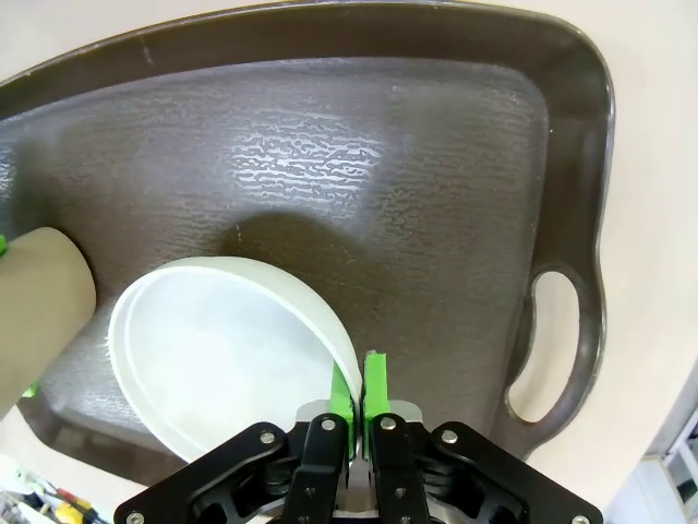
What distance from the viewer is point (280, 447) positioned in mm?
94

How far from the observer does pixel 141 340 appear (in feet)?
0.520

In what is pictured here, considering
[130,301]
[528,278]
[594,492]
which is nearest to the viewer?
[130,301]

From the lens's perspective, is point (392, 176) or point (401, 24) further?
point (392, 176)

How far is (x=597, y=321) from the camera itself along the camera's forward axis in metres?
0.141

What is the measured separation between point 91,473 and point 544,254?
441 mm

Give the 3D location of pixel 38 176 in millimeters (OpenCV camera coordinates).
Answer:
(-180, -54, 174)

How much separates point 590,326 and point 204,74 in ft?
0.639

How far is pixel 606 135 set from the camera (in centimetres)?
12.0

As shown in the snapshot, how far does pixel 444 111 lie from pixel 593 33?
0.078 metres

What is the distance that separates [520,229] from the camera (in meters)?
0.161

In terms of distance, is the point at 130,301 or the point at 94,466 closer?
the point at 130,301

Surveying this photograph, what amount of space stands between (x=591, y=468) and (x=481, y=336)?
0.164 m

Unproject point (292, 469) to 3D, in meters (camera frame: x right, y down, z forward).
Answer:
(-0.015, 0.053, 0.097)

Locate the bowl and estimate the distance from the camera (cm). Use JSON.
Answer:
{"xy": [235, 354], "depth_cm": 17.1}

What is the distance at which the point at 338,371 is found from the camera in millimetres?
132

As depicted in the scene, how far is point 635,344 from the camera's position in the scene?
18.1cm

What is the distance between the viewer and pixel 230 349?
0.170m
